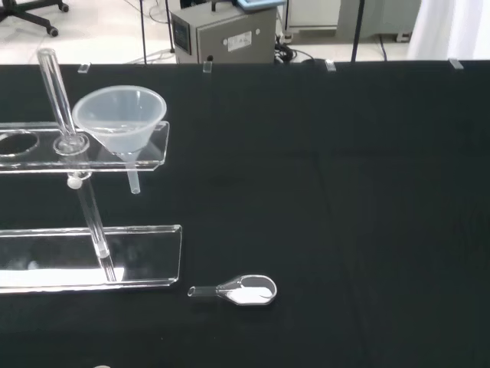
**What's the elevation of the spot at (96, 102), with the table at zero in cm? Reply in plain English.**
Its height is 21.9 centimetres.

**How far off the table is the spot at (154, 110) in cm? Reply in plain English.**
Its height is 21.6 centimetres.

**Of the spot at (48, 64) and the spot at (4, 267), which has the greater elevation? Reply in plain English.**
The spot at (48, 64) is higher.

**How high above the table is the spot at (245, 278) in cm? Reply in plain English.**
It's 2.0 centimetres up.

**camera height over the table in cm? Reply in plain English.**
It's 47.9 centimetres up.

